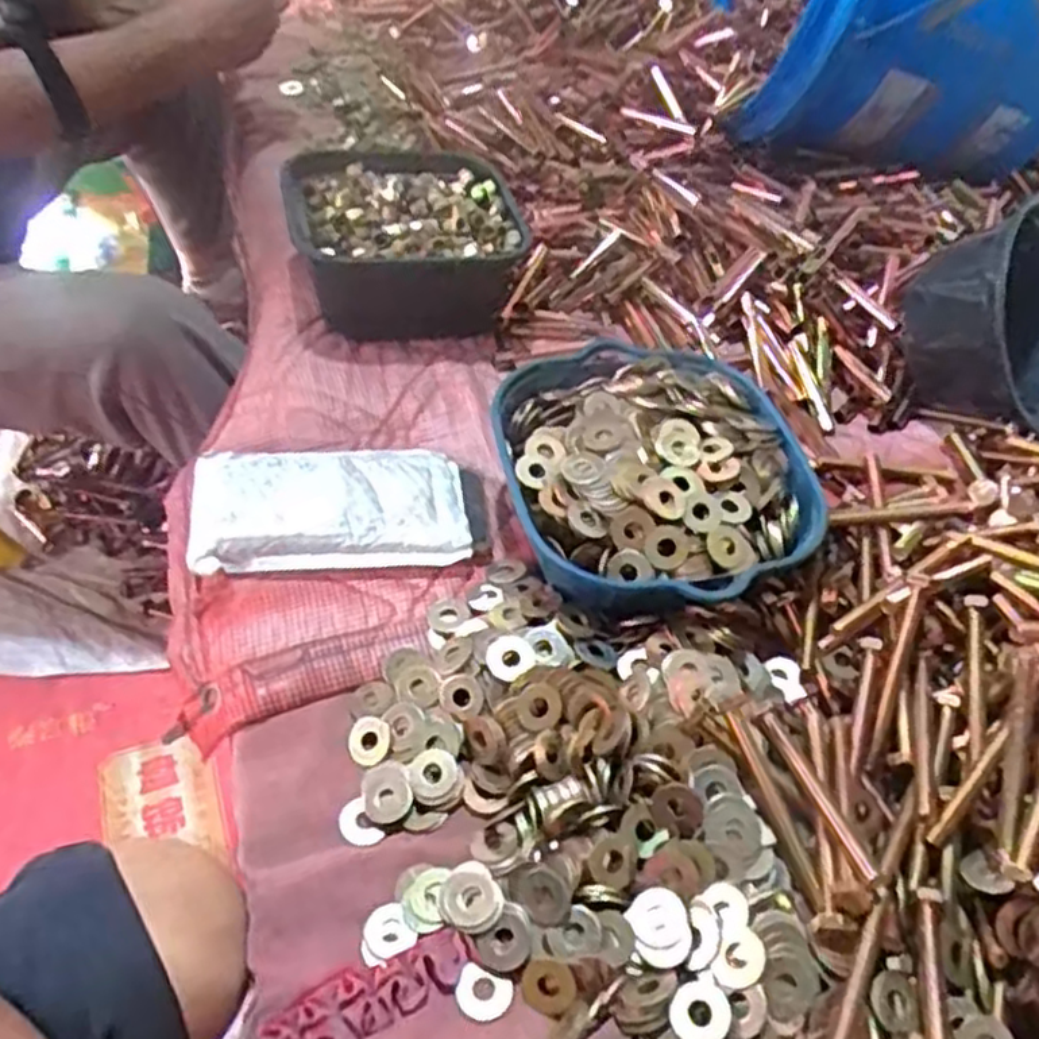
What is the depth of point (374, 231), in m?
0.663
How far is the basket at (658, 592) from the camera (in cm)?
55.9
